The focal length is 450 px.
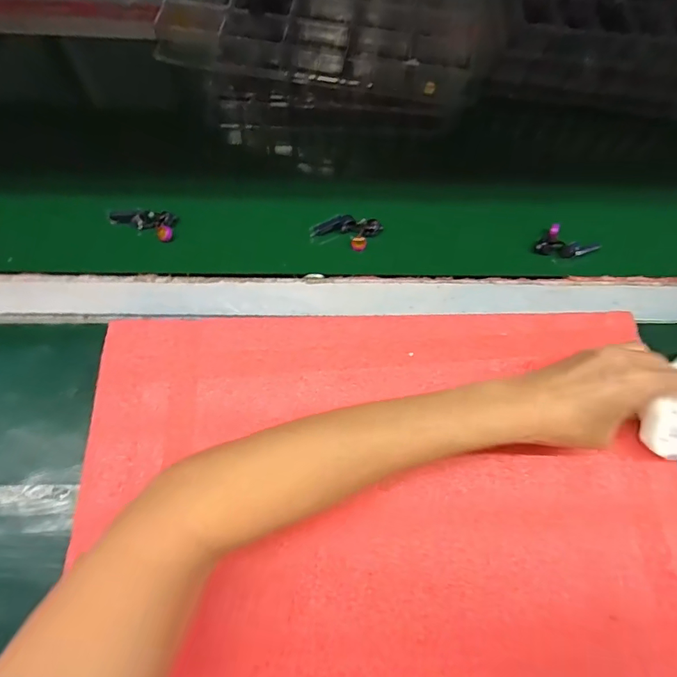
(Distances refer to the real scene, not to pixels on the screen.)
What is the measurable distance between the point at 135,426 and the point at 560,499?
29.5 centimetres

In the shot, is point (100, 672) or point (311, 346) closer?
point (100, 672)

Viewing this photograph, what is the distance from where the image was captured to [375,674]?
0.262 meters

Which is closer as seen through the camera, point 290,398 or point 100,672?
point 100,672

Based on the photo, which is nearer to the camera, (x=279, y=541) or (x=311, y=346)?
(x=279, y=541)

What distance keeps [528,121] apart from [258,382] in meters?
0.414

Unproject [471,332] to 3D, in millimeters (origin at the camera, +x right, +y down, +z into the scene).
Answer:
(103, -5, 350)

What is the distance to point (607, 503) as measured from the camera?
0.306 metres

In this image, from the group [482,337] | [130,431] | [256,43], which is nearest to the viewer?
[130,431]

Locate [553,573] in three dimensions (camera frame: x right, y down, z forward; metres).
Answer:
(0.137, 0.150, 0.288)

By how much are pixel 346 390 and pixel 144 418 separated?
0.472ft

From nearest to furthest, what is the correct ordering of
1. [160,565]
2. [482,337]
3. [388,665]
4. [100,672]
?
[100,672]
[160,565]
[388,665]
[482,337]

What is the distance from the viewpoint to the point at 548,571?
0.947 ft

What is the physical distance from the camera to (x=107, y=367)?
329 mm

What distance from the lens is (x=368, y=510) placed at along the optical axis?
0.964 ft

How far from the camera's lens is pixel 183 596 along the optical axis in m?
0.206

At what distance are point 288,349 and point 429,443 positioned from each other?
0.132 meters

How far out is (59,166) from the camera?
712 mm

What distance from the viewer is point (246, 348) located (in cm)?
34.1

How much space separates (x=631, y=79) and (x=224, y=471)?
21.17 inches

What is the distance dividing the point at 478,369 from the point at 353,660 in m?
0.204

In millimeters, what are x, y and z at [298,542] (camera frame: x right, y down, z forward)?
(-25, 130, 287)

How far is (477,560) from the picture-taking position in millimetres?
290
